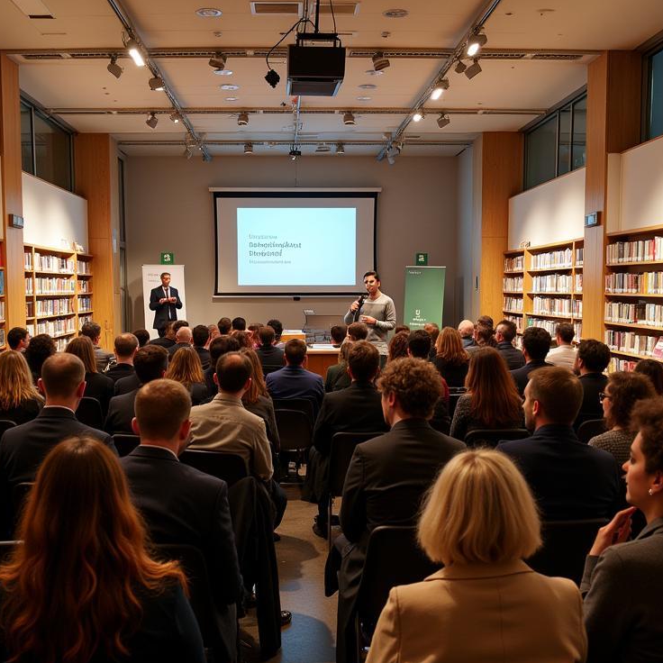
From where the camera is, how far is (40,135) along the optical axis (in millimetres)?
12055

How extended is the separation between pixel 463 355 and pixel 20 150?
660 cm

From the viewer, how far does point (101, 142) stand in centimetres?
1389

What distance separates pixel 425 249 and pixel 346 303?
200 centimetres

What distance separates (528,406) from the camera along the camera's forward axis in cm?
328

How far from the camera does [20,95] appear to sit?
425 inches

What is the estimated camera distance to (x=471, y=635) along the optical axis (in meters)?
1.50

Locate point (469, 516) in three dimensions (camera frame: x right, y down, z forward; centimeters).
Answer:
(28, 37, 153)

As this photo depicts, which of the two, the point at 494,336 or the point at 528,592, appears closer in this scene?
the point at 528,592

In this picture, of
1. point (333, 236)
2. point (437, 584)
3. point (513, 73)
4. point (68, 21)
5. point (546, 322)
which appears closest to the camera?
point (437, 584)

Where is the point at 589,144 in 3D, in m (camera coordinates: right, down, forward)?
(3.22, -2.33, 9.86)

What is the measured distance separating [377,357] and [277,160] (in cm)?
1214

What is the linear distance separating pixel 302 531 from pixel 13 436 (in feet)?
8.57

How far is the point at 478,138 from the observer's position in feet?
47.3

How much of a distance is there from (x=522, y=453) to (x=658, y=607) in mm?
1177

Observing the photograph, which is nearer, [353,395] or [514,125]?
[353,395]

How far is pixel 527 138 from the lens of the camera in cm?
1403

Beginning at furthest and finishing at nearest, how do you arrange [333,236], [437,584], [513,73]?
[333,236]
[513,73]
[437,584]

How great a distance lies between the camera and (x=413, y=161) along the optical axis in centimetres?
1611

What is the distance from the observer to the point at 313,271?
1562cm

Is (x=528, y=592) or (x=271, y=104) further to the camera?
(x=271, y=104)

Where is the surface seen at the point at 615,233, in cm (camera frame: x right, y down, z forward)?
(335, -114, 926)

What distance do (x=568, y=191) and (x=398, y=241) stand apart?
5.21 m
